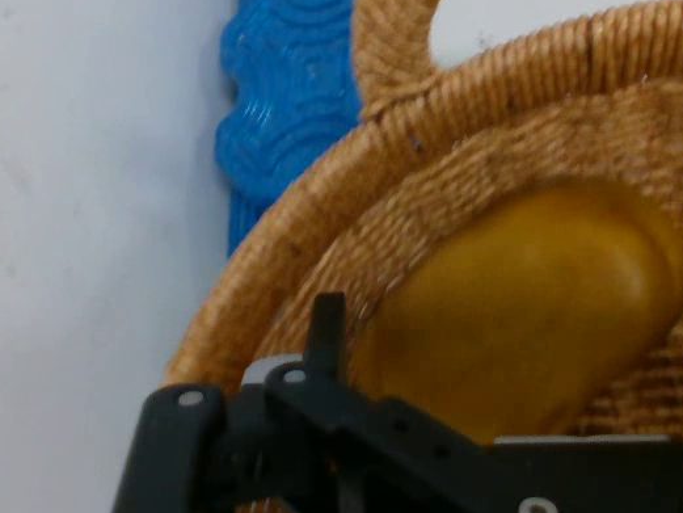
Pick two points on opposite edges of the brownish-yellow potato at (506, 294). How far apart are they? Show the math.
Actual size ≈ 5.4 cm
Endpoints: (451, 235), (596, 392)
Size in the image = sqrt((596 - 451)^2 + (392 - 235)^2) = 214 px
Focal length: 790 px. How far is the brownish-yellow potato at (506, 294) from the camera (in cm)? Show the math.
Distance from the camera = focal length * actual size / size in the image = 790 * 5.4 / 214 = 19.9 cm
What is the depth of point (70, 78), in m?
0.337
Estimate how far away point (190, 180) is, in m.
0.398
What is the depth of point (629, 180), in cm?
21.7
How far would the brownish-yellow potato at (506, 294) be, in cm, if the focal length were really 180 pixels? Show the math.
Distance from the camera = focal length * actual size / size in the image = 180 * 5.4 / 214 = 4.5 cm
